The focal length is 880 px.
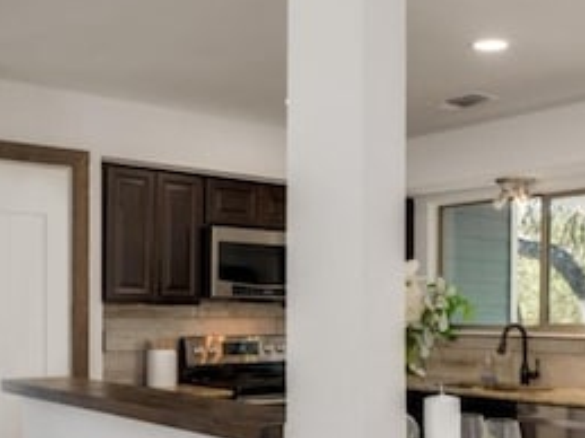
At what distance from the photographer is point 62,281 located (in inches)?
177

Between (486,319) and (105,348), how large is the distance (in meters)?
2.44

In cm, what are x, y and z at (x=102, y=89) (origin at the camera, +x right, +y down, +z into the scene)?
(-95, -64, 460)

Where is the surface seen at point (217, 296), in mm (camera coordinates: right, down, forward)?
(-422, 452, 5051)

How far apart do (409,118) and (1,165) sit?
2.20 meters

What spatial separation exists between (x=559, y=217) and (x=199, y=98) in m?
2.26

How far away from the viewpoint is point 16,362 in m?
4.34

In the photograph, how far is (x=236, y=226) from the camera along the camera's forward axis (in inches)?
206

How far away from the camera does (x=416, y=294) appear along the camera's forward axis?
1874 mm

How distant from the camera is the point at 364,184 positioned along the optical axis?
5.58 feet

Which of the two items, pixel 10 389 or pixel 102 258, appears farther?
pixel 102 258

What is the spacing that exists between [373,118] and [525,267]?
3.97m

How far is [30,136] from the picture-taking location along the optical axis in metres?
4.50

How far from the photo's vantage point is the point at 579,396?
177 inches

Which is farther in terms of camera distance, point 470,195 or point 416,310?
point 470,195

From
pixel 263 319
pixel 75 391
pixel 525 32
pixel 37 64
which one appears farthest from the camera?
pixel 263 319

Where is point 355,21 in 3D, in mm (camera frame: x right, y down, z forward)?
(125, -379, 1744)

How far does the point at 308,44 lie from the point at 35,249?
294cm

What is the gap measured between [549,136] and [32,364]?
2.93m

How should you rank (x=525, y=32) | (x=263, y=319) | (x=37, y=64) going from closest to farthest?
(x=525, y=32) < (x=37, y=64) < (x=263, y=319)

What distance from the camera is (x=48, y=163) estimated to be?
451 centimetres

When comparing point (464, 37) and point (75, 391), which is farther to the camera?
point (464, 37)

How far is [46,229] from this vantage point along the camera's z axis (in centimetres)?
451
